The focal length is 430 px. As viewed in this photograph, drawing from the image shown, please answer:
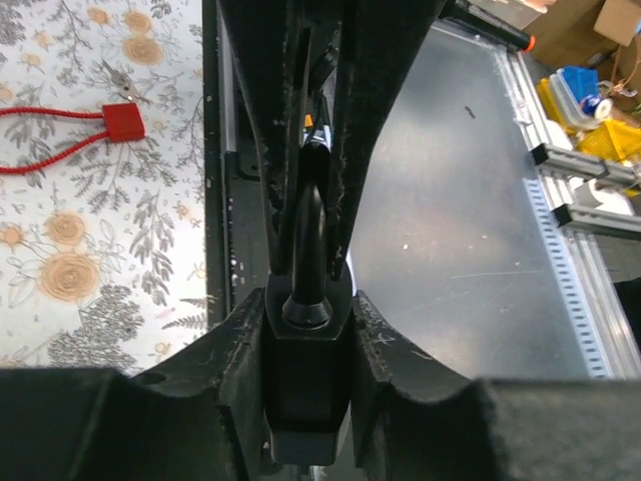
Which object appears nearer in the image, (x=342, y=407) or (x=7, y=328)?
(x=342, y=407)

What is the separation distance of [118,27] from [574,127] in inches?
103.37

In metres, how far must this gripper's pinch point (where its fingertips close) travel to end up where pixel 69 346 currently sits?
0.255

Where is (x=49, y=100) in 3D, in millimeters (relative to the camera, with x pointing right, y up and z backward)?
(-248, 128, -387)

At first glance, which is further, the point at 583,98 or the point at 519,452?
the point at 583,98

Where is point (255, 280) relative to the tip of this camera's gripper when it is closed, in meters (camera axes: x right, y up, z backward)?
(-0.056, -0.017, -0.255)

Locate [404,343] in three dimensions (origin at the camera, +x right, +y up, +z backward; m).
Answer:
(0.019, -0.023, -0.096)

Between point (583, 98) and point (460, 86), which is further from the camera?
point (583, 98)

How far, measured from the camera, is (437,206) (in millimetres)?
555

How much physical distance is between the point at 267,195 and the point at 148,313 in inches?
11.42

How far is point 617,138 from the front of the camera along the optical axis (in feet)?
7.805

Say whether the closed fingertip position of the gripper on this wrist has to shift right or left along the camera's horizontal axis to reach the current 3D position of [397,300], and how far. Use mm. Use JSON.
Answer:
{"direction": "right", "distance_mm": 87}

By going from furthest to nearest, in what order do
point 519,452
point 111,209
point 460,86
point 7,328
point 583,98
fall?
point 583,98, point 460,86, point 111,209, point 7,328, point 519,452

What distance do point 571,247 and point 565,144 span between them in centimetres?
25.5

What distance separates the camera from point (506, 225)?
602mm

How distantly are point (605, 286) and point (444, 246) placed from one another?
31.0 centimetres

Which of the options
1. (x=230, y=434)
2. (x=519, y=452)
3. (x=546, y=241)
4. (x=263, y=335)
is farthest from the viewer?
(x=546, y=241)

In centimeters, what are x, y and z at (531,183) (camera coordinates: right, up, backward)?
(32.8, 8.8, -67.4)

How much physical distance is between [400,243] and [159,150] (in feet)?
0.911

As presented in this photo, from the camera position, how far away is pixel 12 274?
0.319m

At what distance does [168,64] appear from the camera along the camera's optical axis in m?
0.463

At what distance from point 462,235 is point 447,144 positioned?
0.147 meters

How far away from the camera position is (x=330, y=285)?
0.120 m

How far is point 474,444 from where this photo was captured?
0.116ft

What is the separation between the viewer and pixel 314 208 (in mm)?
103

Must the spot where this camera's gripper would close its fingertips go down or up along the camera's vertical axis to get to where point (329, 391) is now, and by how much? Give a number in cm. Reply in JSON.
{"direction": "down", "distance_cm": 2.0}

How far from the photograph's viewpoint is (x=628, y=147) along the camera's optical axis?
2436 mm
